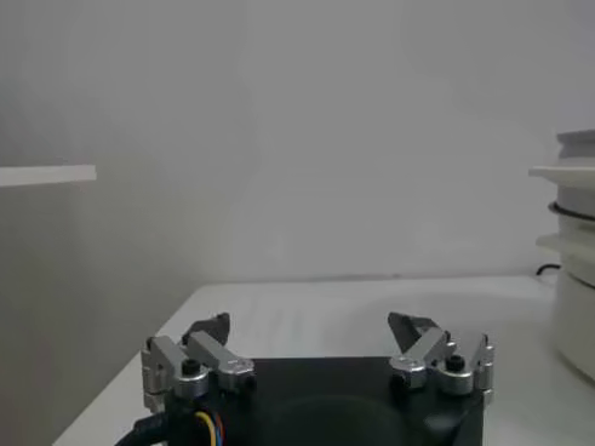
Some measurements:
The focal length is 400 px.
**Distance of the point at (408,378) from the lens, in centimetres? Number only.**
15.4

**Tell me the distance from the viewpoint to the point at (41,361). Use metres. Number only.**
0.773

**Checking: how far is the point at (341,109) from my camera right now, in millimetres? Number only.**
654

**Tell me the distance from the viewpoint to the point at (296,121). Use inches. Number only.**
26.1

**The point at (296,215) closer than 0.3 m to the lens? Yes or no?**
no

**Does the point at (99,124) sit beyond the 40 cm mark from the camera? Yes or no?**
yes

